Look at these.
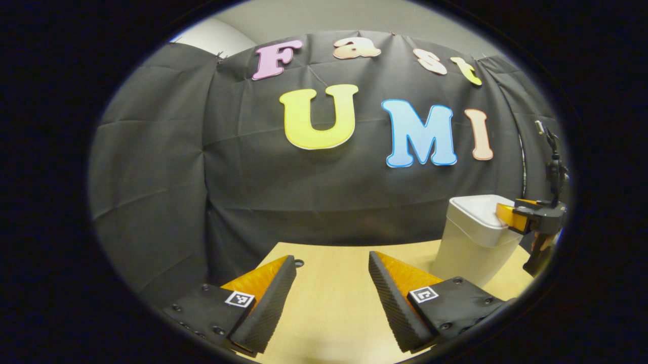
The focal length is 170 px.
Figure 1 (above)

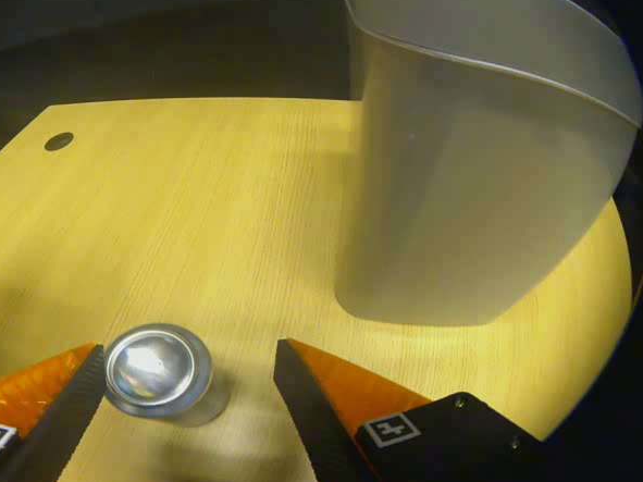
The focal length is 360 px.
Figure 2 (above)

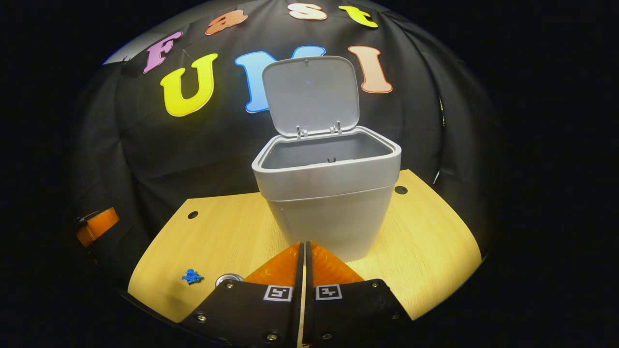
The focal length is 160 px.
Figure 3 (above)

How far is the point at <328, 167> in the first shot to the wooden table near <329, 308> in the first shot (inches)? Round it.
23
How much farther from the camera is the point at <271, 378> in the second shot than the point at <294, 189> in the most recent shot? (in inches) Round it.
3
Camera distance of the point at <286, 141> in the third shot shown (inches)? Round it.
12
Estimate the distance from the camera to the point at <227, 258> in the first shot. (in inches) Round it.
32
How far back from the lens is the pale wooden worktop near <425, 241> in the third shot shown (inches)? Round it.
12
